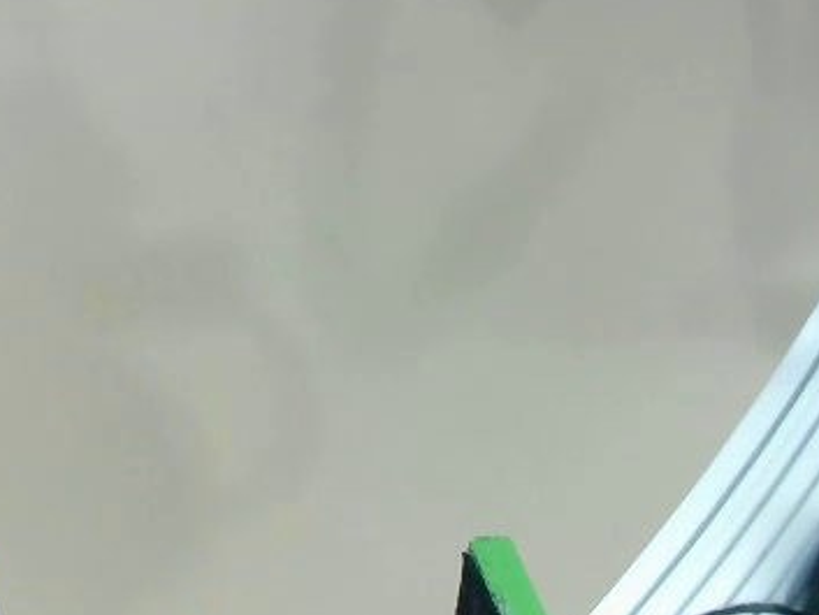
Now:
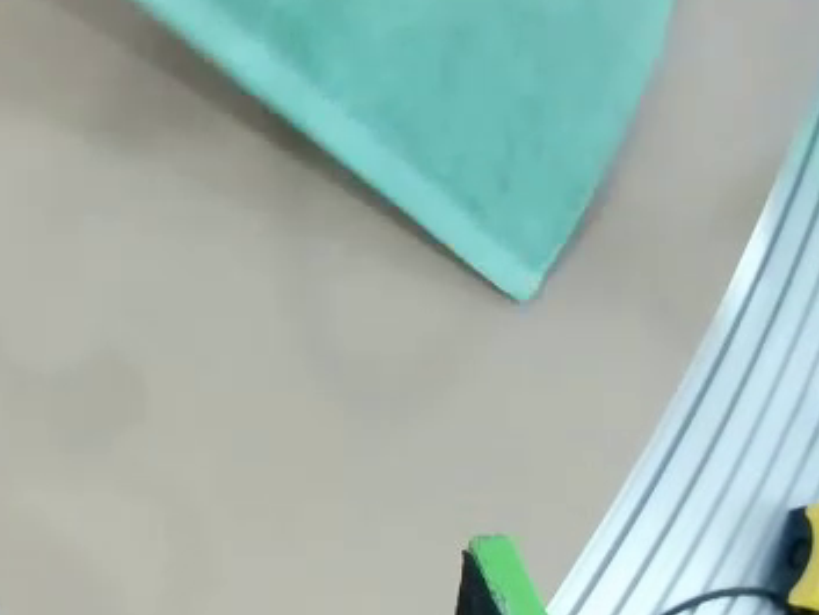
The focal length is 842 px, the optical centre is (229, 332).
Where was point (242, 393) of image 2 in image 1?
[213, 394]
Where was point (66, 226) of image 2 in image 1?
[8, 170]
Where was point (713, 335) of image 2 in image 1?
hidden
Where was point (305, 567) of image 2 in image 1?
[273, 602]
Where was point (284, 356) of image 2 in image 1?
[269, 351]
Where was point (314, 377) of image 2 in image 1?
[304, 380]
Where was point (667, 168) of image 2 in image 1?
[770, 145]
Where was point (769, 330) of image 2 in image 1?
out of view
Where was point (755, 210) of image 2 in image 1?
out of view
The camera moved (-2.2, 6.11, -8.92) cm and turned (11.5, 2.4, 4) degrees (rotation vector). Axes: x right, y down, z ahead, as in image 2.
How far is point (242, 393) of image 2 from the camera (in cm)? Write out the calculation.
Match in image 1: (213, 394)
Lens distortion: small
With the camera's turn undone = (213, 394) rotated by (-11.5, -2.4, -4) degrees = (187, 571)
Disparity in y = 571 - 393 = 178 px
Pixels from centre = 571 - 332 = 239 px
Depth = (focal length × move down - pixels from centre × move ahead) / disparity = (842 × 6.11 - 239 × (-8.92)) / 178 = (5144.62 - (-2131.88)) / 178 = 7276.5 / 178 = 40.9 cm
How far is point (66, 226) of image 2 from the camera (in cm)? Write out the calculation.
Match in image 1: (8, 170)
Lens distortion: small
With the camera's turn undone = (8, 170) rotated by (-11.5, -2.4, -4) degrees = (-31, 357)
Disparity in y = 357 - 226 = 131 px
Pixels from centre = 357 - 332 = 25 px
Depth = (focal length × move down - pixels from centre × move ahead) / disparity = (842 × 6.11 - 25 × (-8.92)) / 131 = (5144.62 - (-223)) / 131 = 5367.62 / 131 = 41.0 cm
